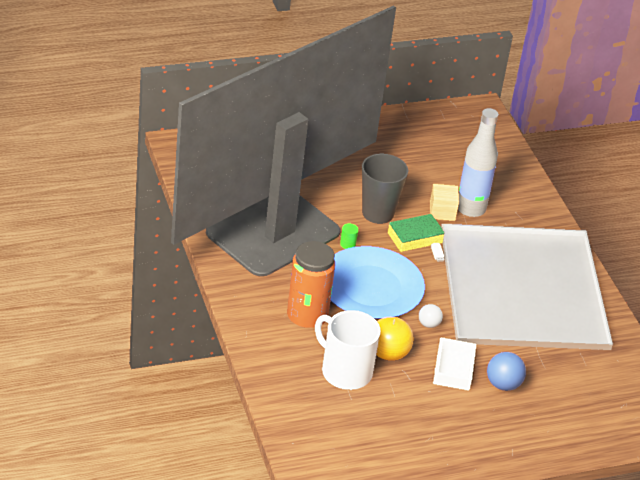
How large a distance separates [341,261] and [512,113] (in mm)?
1668

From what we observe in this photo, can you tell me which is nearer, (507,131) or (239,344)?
(239,344)

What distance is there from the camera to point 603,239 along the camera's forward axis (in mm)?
4497

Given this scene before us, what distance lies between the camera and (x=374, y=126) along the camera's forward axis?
3.390 metres

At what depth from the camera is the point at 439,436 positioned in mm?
3003

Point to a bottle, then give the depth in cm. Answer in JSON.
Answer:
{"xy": [479, 168], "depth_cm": 337.0}

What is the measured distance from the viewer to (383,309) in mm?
3210

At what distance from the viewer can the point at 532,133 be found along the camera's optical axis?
15.760 ft

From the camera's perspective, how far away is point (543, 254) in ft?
11.092

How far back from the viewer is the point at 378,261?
3311 millimetres

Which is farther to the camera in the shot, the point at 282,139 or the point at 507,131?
the point at 507,131

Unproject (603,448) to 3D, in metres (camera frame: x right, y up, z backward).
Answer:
(0.485, -0.356, -3.019)

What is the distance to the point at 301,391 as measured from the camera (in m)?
3.050

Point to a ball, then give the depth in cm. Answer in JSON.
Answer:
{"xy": [506, 371], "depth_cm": 305.5}

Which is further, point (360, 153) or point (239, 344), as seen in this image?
point (360, 153)

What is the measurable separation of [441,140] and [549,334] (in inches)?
22.84

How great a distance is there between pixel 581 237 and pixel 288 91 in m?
0.689

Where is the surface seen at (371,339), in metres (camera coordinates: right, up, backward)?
(0.090, -0.173, -3.077)

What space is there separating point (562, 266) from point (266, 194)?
58.5cm
